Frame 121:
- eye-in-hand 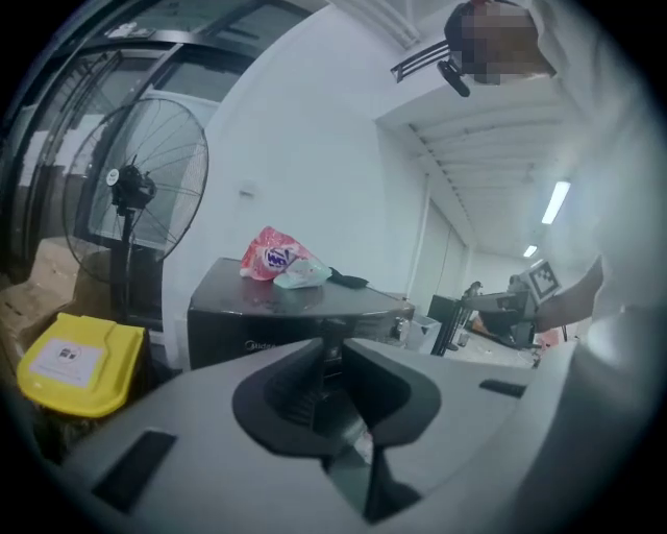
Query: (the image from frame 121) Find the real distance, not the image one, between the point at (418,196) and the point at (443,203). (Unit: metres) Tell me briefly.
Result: Approximately 1.08m.
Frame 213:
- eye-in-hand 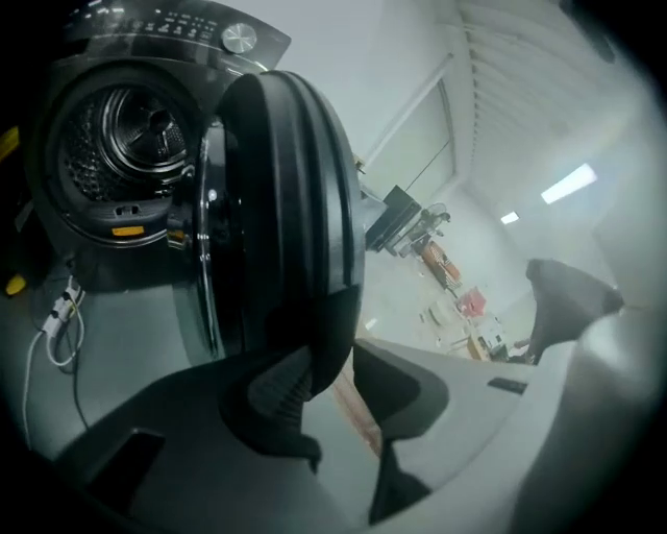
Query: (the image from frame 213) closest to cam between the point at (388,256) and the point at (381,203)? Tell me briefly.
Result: The point at (381,203) is the nearer one.
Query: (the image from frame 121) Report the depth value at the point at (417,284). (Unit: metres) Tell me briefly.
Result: About 2.46m.
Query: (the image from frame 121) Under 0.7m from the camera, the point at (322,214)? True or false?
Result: False
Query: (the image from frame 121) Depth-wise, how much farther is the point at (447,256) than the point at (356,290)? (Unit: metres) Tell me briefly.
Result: Around 2.61m deeper.
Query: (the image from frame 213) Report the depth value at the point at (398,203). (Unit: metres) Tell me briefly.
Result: 2.07m, roughly.
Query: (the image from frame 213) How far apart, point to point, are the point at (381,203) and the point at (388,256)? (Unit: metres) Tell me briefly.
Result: The distance is about 1.95m.
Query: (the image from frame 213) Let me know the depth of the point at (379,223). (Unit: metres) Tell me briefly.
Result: Around 2.29m.
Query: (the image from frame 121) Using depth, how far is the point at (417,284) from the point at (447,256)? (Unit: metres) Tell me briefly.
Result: My estimate is 1.52m.
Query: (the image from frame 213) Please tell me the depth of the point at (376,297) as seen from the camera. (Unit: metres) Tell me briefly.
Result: Roughly 2.05m.
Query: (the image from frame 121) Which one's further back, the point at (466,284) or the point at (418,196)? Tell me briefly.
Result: The point at (466,284) is further away.
